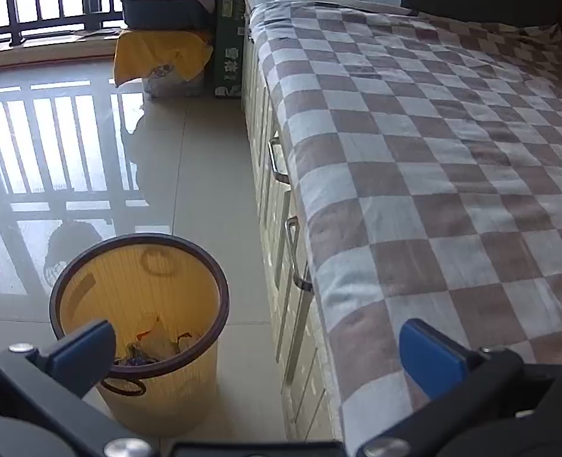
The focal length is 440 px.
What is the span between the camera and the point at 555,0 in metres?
0.640

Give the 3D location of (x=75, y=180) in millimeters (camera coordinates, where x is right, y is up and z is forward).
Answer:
(-591, 135, 1168)

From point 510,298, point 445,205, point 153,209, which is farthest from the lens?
point 153,209

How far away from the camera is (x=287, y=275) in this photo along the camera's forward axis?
601 millimetres

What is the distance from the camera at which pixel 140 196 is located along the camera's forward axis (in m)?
1.138

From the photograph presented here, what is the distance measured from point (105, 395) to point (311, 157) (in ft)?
1.505

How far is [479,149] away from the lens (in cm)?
34.7

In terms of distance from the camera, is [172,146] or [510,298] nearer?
[510,298]

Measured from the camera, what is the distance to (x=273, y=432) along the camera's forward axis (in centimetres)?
68.5

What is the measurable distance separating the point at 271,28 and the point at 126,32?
3.565 ft

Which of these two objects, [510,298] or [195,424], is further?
[195,424]

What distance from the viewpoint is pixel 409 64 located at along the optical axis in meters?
0.493

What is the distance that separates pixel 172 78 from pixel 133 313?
41.33 inches

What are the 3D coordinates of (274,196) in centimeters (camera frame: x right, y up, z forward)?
(-1.1, 5.2, 72.7)

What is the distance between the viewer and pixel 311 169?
1.003 feet

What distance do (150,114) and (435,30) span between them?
113.4 centimetres

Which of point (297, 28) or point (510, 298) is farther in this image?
point (297, 28)

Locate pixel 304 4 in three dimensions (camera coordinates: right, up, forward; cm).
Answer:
(3.9, 33.9, 61.0)

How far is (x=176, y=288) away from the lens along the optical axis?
2.281 ft

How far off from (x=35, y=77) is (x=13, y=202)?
0.991 meters

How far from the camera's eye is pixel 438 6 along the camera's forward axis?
64.3 cm

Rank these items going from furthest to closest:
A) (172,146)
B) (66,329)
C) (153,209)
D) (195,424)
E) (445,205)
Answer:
1. (172,146)
2. (153,209)
3. (195,424)
4. (66,329)
5. (445,205)

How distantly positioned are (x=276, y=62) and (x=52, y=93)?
1.544 meters
